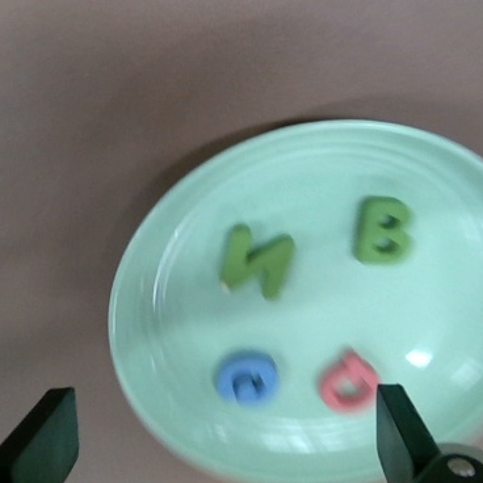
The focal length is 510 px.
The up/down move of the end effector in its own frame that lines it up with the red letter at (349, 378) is 3.9 centimeters down.
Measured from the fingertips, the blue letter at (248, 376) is 9.9 centimeters away.
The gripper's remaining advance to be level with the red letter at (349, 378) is 9.3 centimeters.
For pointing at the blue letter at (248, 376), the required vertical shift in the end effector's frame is down.
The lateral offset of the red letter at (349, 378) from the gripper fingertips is 5.8 centimeters right.
